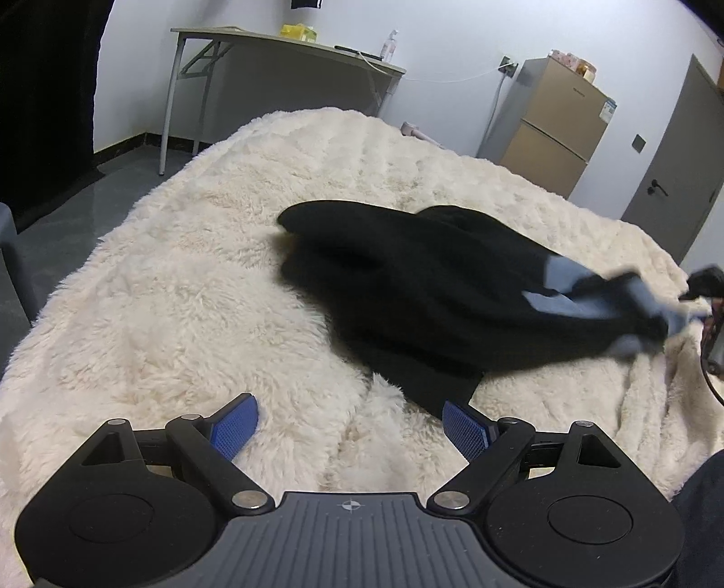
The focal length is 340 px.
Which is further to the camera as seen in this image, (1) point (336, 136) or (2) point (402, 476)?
(1) point (336, 136)

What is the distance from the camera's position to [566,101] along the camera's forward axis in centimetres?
92.9

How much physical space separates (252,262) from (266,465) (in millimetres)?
147

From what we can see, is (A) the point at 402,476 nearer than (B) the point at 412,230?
Yes

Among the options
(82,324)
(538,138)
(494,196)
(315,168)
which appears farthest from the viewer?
(538,138)

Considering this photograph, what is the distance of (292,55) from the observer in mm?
1252

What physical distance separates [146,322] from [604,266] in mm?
709

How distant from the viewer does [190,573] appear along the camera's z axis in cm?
3.9

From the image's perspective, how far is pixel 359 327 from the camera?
216mm

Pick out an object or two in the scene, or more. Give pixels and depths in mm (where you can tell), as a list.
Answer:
- black-and-blue garment (435, 289)
- cream fleece blanket (182, 293): 186 mm

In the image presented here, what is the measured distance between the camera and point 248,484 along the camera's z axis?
0.213 ft

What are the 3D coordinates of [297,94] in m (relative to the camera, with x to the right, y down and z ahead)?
(-0.255, -1.131, 1.388)

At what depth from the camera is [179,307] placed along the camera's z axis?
0.18m

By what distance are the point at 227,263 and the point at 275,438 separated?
0.431 ft

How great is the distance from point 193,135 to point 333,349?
6.296 feet

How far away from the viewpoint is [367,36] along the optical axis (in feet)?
3.83

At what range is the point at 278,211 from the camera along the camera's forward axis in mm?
297

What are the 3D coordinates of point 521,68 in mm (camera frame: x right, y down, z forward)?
(833, -1242, 1142)
